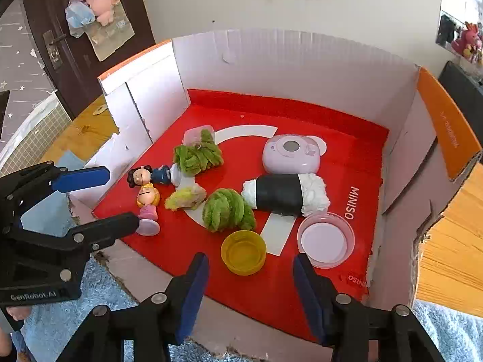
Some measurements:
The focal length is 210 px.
Q1. Guess how far the yellow cup is from the lens.
A1. 13.9 centimeters

Q2. Measure the white cardboard box at (285, 57) to the black-and-white roll at (286, 192), straight line.
A2. 13.9 centimeters

Q3. width check, the yellow cup vs 4.6 centimeters: is it wider
(yes/no)
A3. No

Q4. Next, the distance between the pink shallow dish at (325, 241) and the yellow cup at (243, 252).
A4. 5.8 centimeters

Q5. Give me the depth of the lilac round case.
A5. 16.7 centimeters

